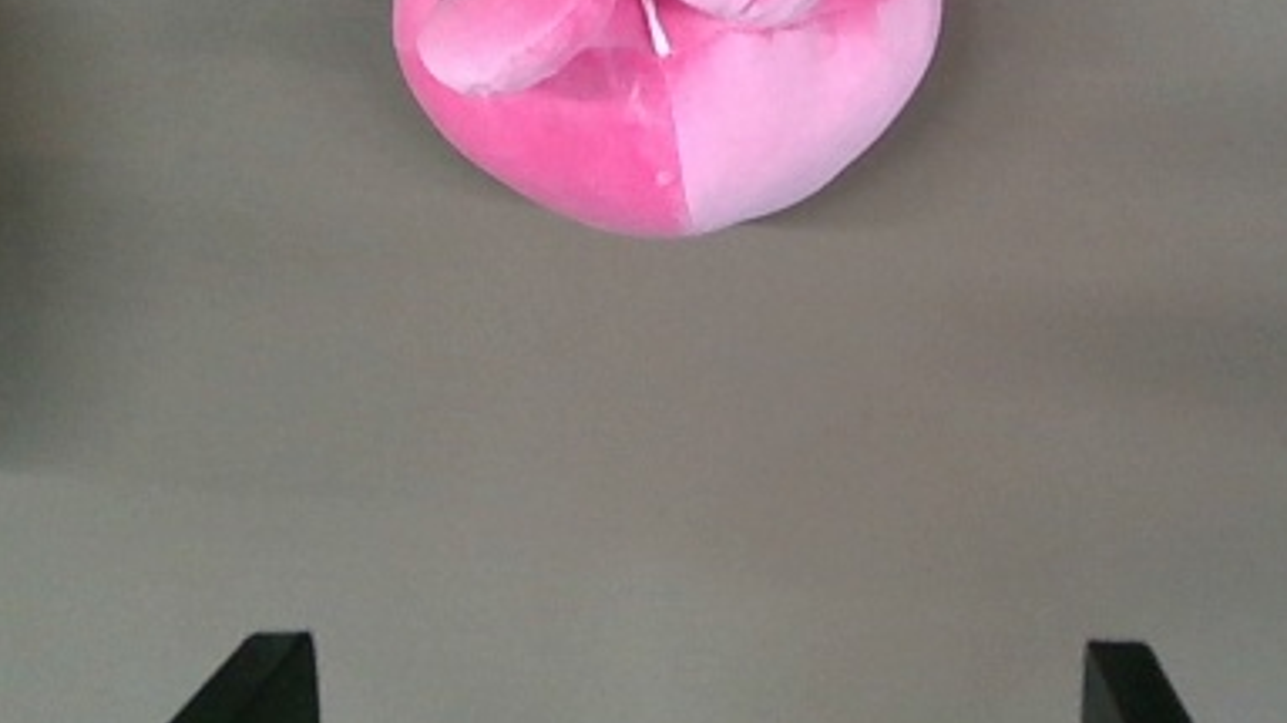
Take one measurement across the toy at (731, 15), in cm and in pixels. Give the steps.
Real size ≈ 18.2 cm
Opposite edges: (394, 15), (939, 15)
Size in pixels = 939 - 394 = 545 px
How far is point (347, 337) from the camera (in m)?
0.579
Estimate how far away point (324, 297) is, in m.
0.573
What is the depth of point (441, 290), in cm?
57.0
